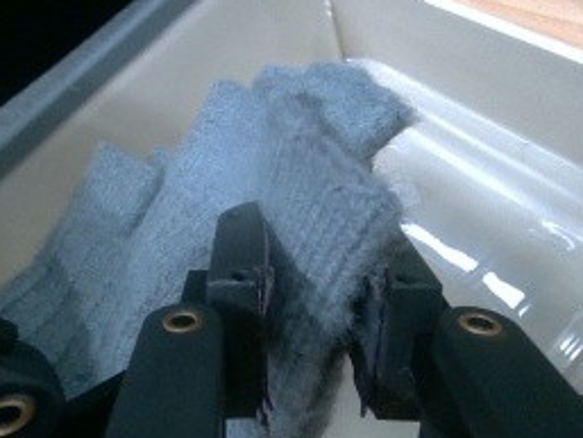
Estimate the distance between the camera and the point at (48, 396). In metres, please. 0.057 meters
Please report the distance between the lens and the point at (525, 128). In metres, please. 0.212 meters
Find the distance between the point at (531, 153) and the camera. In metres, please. 0.213 meters
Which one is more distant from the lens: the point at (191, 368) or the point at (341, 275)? the point at (341, 275)
